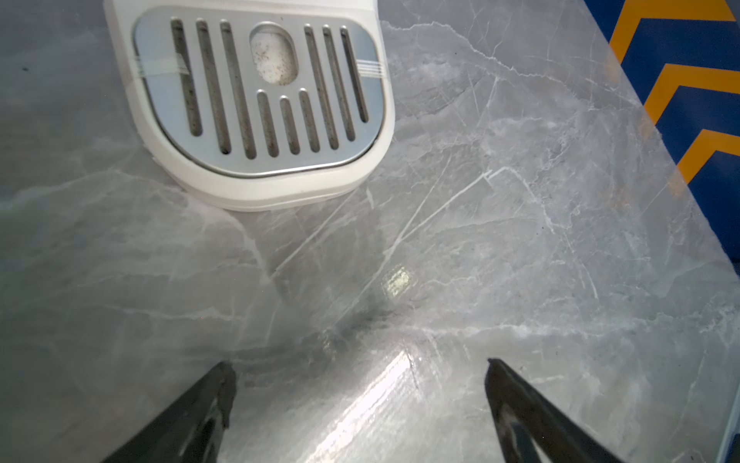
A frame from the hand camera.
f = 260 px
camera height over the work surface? 13.5 cm.
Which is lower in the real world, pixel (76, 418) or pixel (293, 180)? Pixel (76, 418).
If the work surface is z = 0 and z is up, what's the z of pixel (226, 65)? 2.4 cm.
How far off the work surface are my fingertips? 3.8 cm.
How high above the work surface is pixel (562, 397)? 0.0 cm.
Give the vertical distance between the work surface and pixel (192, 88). 2.2 cm.
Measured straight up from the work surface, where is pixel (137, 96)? 2.3 cm.
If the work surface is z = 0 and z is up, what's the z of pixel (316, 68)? 2.1 cm.
